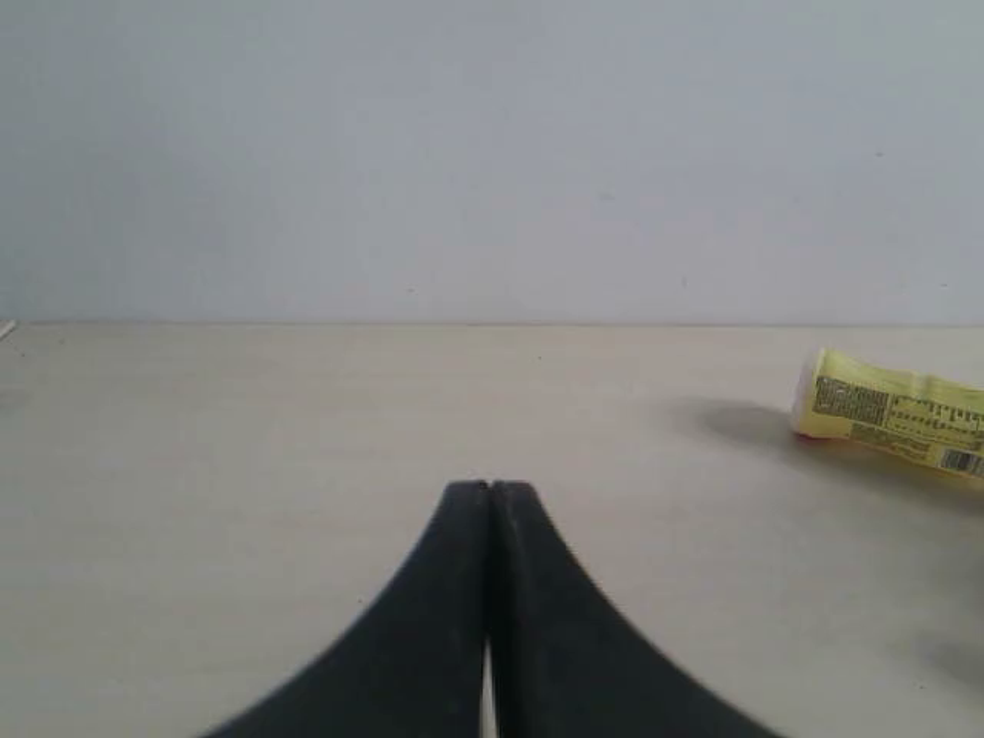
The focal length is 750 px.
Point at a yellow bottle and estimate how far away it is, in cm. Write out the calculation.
Pixel: (900, 417)
Edges: (886, 453), (910, 372)
Apparent span = √((910 - 886)² + (453 - 372)²) = 84 px
Physical span ≈ 5.8 cm
Depth = focal length · physical span / apparent span = 750 · 5.8 / 84 = 51.8 cm
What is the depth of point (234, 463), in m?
0.509
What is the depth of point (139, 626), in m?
0.380
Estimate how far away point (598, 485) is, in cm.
49.0
